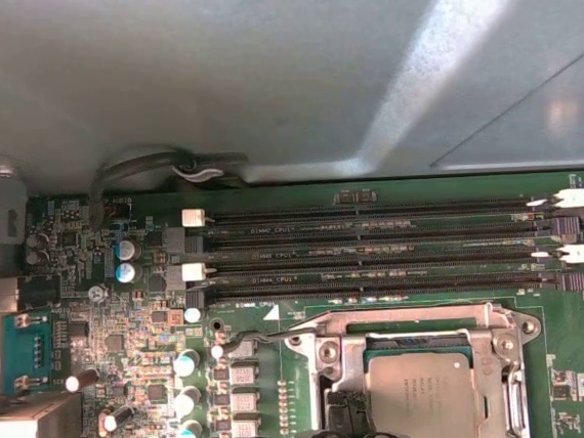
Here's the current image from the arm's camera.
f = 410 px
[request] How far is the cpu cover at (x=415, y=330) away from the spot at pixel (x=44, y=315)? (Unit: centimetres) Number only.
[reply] 15.3
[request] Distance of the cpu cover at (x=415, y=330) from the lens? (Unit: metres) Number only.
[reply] 0.161
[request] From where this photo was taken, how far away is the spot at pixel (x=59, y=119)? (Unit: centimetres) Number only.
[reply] 9.7
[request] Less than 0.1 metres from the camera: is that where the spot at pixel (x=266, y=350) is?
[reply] no
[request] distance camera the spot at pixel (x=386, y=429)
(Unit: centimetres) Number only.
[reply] 15.3
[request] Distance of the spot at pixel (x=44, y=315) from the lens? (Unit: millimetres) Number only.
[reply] 169
